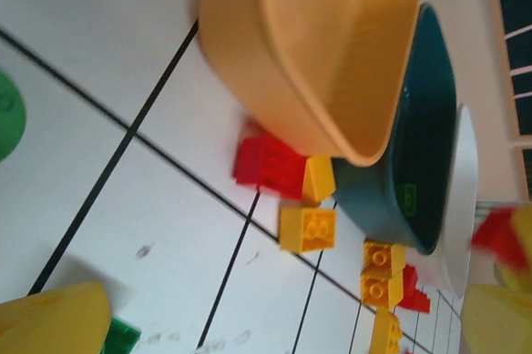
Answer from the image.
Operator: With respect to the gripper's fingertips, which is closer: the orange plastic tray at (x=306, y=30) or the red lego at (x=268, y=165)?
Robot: red lego
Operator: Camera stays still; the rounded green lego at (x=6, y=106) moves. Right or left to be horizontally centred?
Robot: right
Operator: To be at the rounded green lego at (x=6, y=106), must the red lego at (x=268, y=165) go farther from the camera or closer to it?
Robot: closer
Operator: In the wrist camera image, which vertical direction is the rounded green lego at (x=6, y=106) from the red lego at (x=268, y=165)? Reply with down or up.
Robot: up
